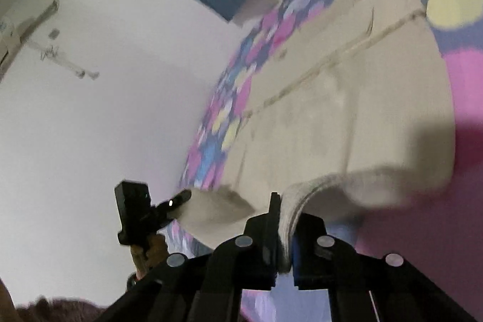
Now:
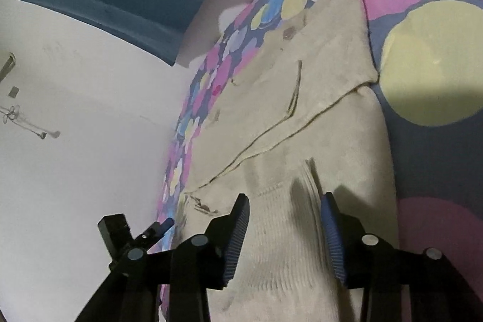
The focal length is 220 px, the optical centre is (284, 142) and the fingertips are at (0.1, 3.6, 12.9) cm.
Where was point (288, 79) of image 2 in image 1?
[363, 17]
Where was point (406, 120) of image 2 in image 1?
[443, 29]
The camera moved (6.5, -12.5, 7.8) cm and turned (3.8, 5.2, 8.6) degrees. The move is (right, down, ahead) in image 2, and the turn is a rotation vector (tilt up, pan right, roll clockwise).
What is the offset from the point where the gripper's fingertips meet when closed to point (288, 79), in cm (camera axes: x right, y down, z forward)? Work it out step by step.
In image 1: (363, 17)
Lens distortion: too large to triangulate
Depth ~ 23.9 cm
Right of the camera ~ 0.4 cm
Down from the camera ~ -7.1 cm
From the fingertips = (right, down, depth) - fingertips = (0.4, -7.1, 23.9) - (0.1, 3.6, 12.9) = (0.3, -10.7, 11.0) cm
Between the fingers? no
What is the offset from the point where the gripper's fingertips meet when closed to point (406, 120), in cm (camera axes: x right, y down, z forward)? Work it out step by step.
In image 1: (443, 29)
Lens distortion: too large to triangulate
Depth ~ 11.5 cm
Right of the camera ~ 7.2 cm
Down from the camera ~ -1.3 cm
From the fingertips = (right, down, depth) - fingertips = (7.2, -1.3, 11.5) - (0.1, 3.6, 12.9) = (7.1, -4.9, -1.4) cm
Between the fingers? no
